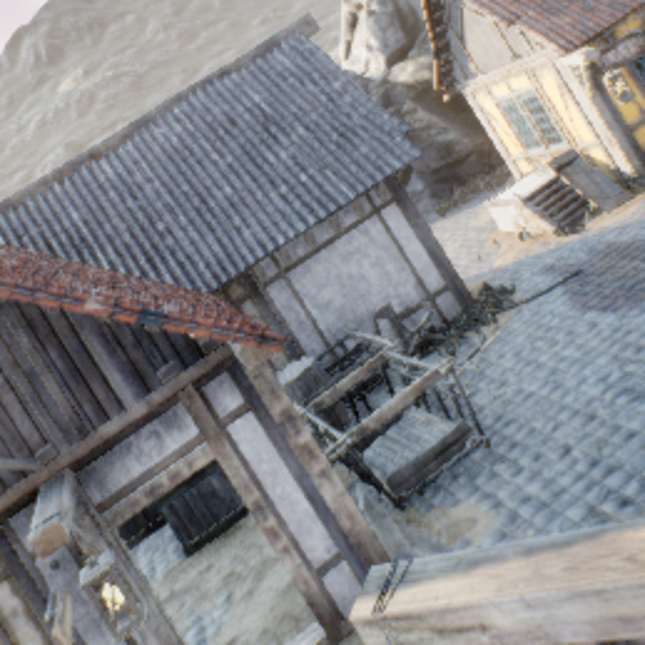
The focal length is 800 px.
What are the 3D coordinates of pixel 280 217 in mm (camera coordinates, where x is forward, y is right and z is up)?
(12874, -721, 1747)

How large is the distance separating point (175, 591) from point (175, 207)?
18.9 feet

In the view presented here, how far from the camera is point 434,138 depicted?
76.9 feet

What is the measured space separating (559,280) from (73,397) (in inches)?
352

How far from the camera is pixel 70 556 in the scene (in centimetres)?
795

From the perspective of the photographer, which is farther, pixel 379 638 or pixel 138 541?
pixel 138 541

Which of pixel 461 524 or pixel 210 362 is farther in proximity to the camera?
pixel 461 524

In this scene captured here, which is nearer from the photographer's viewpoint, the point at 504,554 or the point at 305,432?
the point at 504,554

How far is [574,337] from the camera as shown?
461 inches

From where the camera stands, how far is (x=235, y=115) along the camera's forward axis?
45.7 ft

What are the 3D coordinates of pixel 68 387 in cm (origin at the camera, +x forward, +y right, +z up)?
(750, -240, -57)

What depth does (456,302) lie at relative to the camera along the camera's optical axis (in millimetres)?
14563

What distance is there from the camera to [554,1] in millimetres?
15190

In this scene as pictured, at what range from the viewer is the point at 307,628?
351 inches

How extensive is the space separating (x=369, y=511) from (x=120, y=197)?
6.70 m

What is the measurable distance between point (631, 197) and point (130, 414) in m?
11.2

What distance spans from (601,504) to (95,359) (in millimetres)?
4958

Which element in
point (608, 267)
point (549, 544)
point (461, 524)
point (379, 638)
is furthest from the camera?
point (608, 267)

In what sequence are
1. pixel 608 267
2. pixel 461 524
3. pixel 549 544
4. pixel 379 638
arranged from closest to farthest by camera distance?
1. pixel 549 544
2. pixel 379 638
3. pixel 461 524
4. pixel 608 267

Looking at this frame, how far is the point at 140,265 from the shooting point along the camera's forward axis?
1288cm

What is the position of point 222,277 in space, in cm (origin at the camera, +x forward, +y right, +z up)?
(1251, -160, 76)

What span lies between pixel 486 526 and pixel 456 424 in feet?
5.21

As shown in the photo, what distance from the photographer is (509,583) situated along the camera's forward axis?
2.91m
